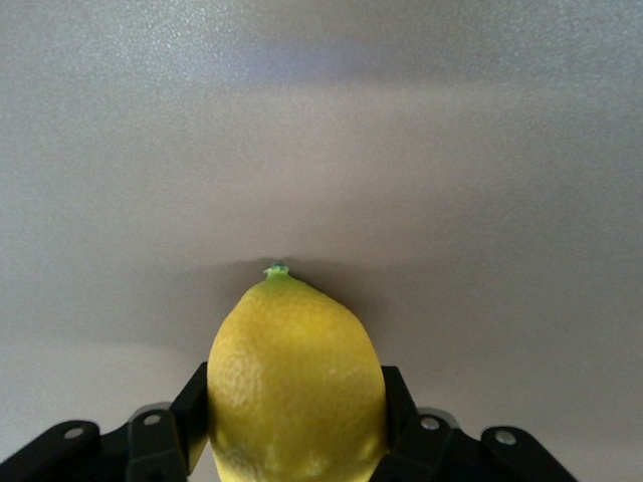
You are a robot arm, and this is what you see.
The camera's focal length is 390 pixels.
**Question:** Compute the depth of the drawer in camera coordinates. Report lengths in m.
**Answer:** I can't tell, because I don't see any drawer.

**Question:** Please determine how far apart the lemon at (x=295, y=381) and point (x=296, y=97) are. Report lengths in m.
**Answer:** about 0.088 metres

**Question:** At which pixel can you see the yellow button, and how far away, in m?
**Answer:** I can't answer that: there isn't a yellow button in the photo.

**Question:** What depth would a depth sensor at the camera report for point (x=449, y=151)? Report lengths in m.
**Answer:** about 0.131 metres

**Question:** Distance of point (x=623, y=29) from the lens? Report lengths in m.
**Answer:** about 0.112 metres

